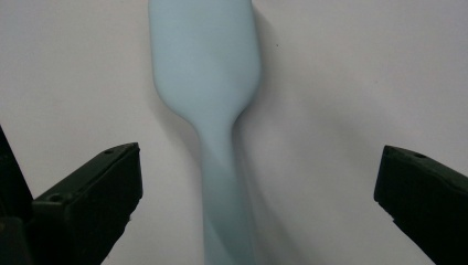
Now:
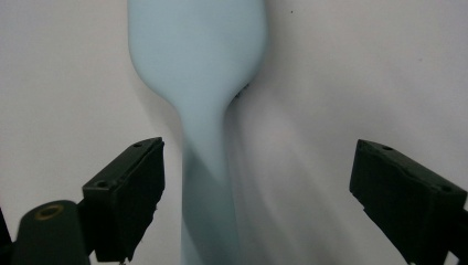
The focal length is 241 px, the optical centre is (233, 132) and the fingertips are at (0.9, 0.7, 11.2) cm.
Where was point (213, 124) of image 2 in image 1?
[224, 135]
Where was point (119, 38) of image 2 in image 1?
[136, 69]
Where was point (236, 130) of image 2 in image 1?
[239, 141]
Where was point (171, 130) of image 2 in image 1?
[185, 144]
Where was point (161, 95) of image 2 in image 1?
[182, 116]
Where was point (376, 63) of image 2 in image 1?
[344, 84]
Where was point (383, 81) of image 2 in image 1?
[350, 98]
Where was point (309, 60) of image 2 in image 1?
[293, 83]
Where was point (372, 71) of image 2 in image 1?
[342, 90]
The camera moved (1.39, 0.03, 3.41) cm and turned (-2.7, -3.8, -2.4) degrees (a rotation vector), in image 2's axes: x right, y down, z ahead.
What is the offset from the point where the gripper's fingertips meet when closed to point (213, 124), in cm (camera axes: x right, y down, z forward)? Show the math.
Same point in image 1: (224, 135)
Lens distortion: small
Without the rotation = (224, 135) rotated by (2.7, 3.8, 2.4) degrees = (240, 124)
Disparity in x = 240 − 213 = 27 px
Pixels from centre = 240 − 233 = 7 px
Depth = (focal length × move right − pixels from centre × move ahead) / disparity = (241 × 1.39 − 7 × 3.41) / 27 = (334.99 − 23.87) / 27 = 311.12 / 27 = 11.5 cm
Right of the camera = (x − centre x) × depth / focal length = (213 − 233) × 11.5 / 241 = -1.0 cm
Down from the camera = (y − centre y) × depth / focal length = (124 − 132) × 11.5 / 241 = -0.4 cm
Offset = (right, down, depth) − fingertips = (-1.0, -0.4, 11.5) − (0.9, 0.7, 11.2) = (-1.9, -1.1, 0.3) cm
Would the fingertips close on that exact spot? maybe
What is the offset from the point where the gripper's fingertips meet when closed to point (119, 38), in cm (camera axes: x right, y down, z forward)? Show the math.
Same point in image 1: (136, 69)
Lens distortion: small
Without the rotation = (136, 69) rotated by (2.7, 3.8, 2.4) degrees = (156, 55)
Disparity in x = 156 − 119 = 37 px
Pixels from centre = 156 − 233 = -77 px
Depth = (focal length × move right − pixels from centre × move ahead) / disparity = (241 × 1.39 − (-77) × 3.41) / 37 = (334.99 − (-262.57)) / 37 = 597.56 / 37 = 16.2 cm
Right of the camera = (x − centre x) × depth / focal length = (119 − 233) × 16.2 / 241 = -7.7 cm
Down from the camera = (y − centre y) × depth / focal length = (38 − 132) × 16.2 / 241 = -6.3 cm
Offset = (right, down, depth) − fingertips = (-7.7, -6.3, 16.2) − (0.9, 0.7, 11.2) = (-8.6, -7.0, 5.0) cm
Would the fingertips close on that exact spot? no
